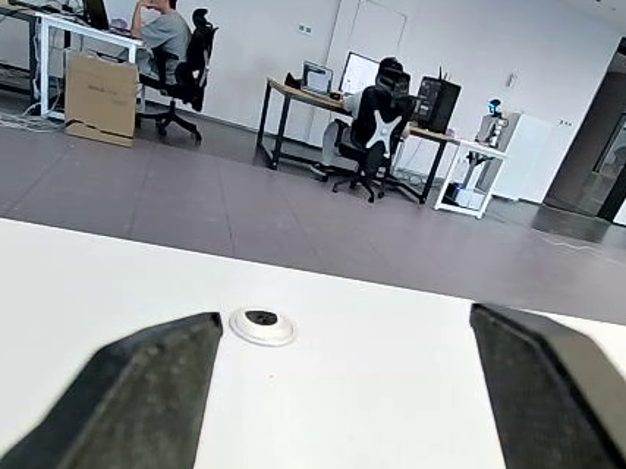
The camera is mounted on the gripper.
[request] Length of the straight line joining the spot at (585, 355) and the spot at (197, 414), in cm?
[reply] Straight line: 6.9 cm.
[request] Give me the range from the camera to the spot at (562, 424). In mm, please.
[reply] The spot at (562, 424) sits about 59 mm away.
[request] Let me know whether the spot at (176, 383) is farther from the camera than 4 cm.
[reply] yes
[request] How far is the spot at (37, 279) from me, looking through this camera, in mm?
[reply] Roughly 364 mm.
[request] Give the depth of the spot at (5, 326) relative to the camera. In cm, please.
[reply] About 30.2 cm.
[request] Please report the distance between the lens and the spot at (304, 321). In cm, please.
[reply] Roughly 41.4 cm.
